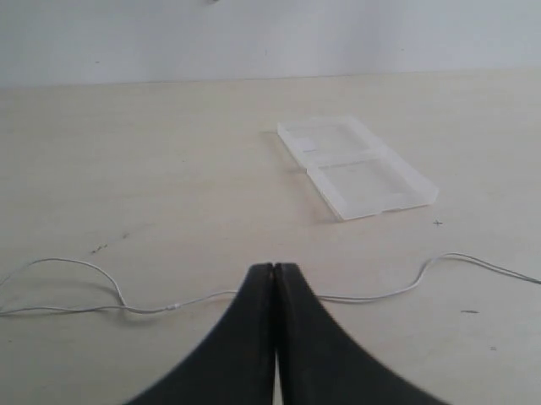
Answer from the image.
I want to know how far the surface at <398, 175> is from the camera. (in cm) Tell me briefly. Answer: It's roughly 48.5 cm from the lens.
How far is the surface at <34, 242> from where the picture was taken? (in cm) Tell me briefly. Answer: Approximately 35.8 cm.
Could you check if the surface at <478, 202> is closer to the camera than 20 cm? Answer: no
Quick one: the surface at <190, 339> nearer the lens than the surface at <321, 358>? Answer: no
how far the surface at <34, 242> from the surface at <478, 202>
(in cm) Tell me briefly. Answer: About 43.9 cm.
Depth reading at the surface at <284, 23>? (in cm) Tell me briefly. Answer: Somewhere near 64.6 cm.
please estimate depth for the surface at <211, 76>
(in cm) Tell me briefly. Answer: Depth: 66.5 cm.
